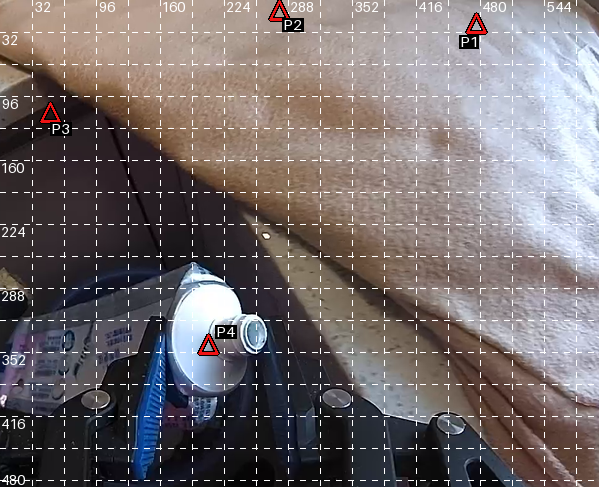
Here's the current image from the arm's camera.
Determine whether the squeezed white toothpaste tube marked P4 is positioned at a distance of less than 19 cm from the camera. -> Yes.
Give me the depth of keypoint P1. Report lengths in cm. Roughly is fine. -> 23 cm, roughly.
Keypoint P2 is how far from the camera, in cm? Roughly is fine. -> It's roughly 21 cm from the lens.
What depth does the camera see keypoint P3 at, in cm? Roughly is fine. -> It's roughly 23 cm from the lens.
